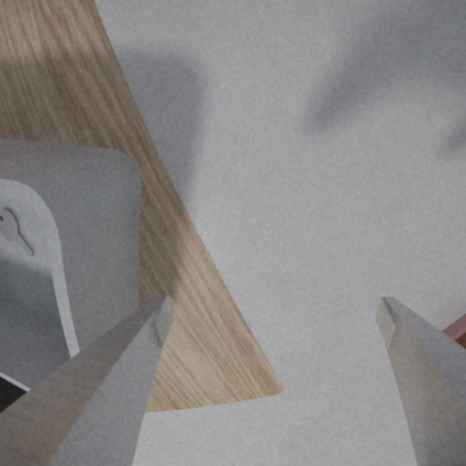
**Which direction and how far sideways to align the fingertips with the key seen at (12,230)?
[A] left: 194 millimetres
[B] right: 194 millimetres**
[A]

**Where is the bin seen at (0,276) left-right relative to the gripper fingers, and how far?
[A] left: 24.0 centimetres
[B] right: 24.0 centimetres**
[A]

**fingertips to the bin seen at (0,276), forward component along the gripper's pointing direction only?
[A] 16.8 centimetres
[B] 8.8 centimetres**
[B]

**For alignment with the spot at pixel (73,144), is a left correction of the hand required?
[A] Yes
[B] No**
[A]

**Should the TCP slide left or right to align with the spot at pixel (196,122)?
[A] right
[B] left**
[B]

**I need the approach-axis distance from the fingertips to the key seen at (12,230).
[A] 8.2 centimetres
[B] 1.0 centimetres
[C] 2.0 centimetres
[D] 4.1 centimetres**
[A]

